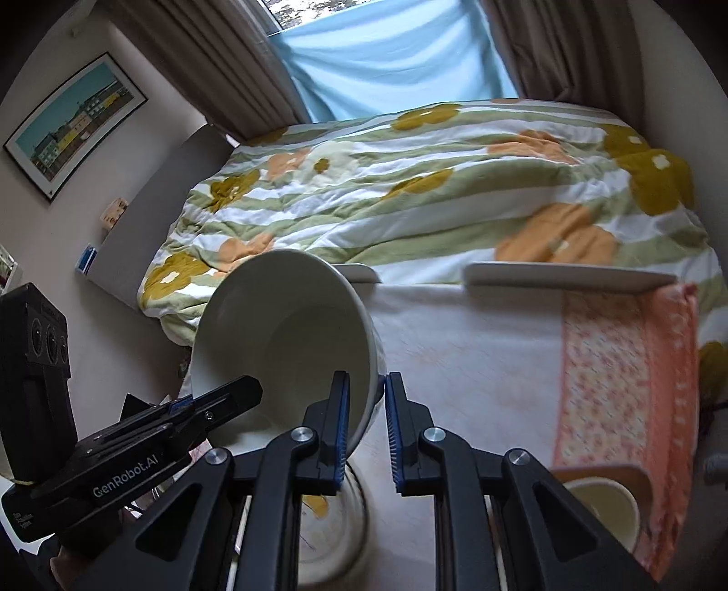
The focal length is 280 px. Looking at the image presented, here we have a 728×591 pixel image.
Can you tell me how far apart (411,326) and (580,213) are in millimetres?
482

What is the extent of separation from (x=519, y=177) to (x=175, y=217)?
1348mm

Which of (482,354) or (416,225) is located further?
(416,225)

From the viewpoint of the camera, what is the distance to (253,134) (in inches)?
49.93

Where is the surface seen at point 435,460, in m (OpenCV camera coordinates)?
(0.020, 0.042, 0.068)

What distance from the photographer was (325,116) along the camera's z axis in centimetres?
124.2

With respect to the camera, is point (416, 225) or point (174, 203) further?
point (174, 203)

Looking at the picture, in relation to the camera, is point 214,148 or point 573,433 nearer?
point 573,433

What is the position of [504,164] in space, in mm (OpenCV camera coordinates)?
(299, -312, 487)

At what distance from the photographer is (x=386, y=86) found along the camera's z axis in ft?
3.343

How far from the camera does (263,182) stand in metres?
1.021

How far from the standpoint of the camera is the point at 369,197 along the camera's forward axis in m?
0.713

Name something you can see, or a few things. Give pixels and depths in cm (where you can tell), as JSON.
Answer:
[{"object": "small cup", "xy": [601, 509]}, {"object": "flowered quilt", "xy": [410, 191], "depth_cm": 57.2}, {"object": "bench", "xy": [478, 346], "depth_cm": 25.3}]

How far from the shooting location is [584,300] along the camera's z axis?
0.221 m

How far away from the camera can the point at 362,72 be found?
0.974 meters

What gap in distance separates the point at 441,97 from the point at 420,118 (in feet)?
1.334

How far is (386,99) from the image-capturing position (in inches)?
42.58

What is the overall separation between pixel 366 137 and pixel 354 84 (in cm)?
49.3
